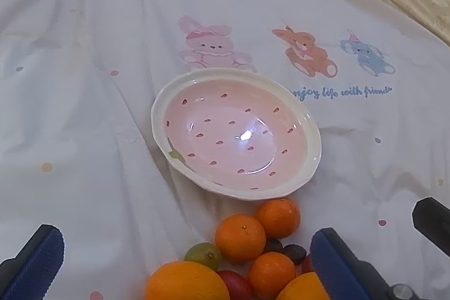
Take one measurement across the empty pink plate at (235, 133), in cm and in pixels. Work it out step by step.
Actual size ≈ 19.9 cm
Opposite edges: (150, 112), (320, 155)
Size in pixels = √((320 - 150)² + (155 - 112)²) = 175 px
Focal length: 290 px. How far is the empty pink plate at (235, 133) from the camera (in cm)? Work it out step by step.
Distance = focal length · actual size / size in pixels = 290 · 19.9 / 175 = 33.0 cm
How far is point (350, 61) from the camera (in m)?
0.471
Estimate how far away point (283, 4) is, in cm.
56.9
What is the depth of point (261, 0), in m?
0.563
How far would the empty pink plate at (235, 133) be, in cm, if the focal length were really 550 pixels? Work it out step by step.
Distance = focal length · actual size / size in pixels = 550 · 19.9 / 175 = 62.5 cm
